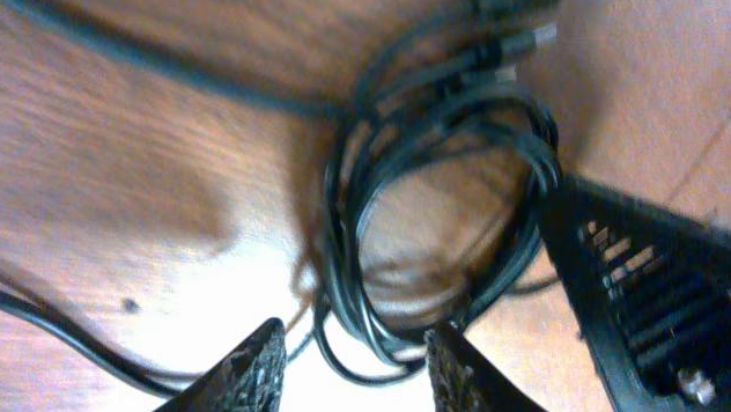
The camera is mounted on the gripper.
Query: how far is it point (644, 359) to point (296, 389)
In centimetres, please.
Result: 11.5
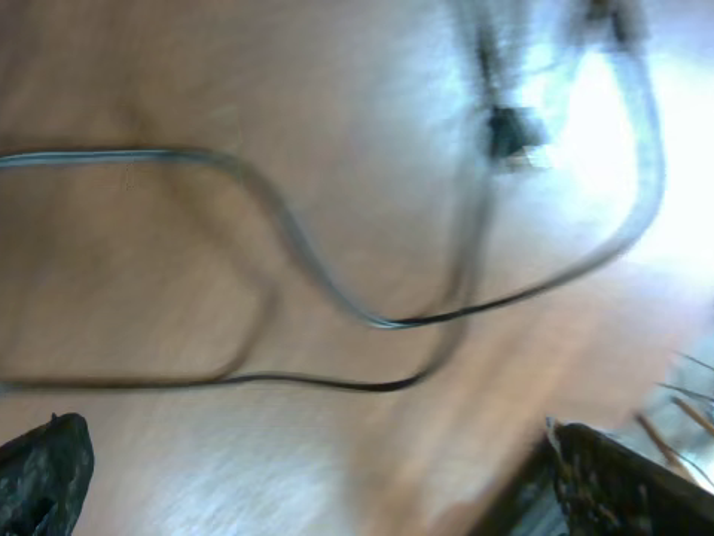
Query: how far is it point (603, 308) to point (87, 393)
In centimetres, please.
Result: 25.7
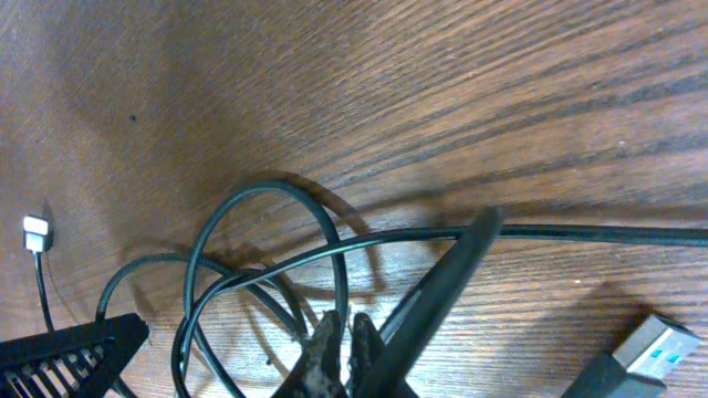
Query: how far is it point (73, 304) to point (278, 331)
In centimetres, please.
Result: 21.3
